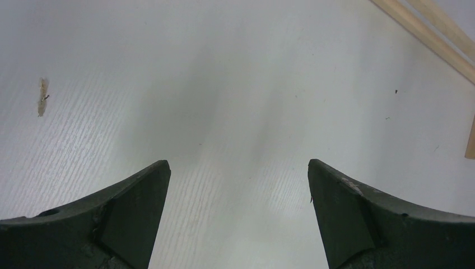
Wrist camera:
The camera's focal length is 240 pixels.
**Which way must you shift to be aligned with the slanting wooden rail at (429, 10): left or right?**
right

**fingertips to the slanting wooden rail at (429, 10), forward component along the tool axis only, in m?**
0.248

